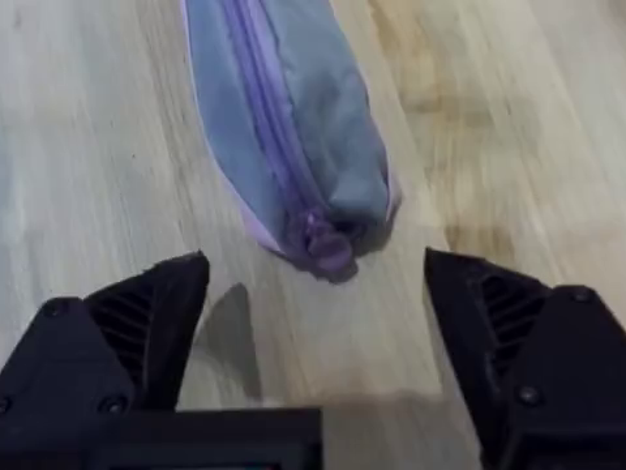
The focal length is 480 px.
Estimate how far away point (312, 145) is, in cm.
18.1
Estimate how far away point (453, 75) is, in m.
0.276
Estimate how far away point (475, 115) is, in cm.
27.0
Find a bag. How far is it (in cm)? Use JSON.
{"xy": [298, 149], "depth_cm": 17.7}
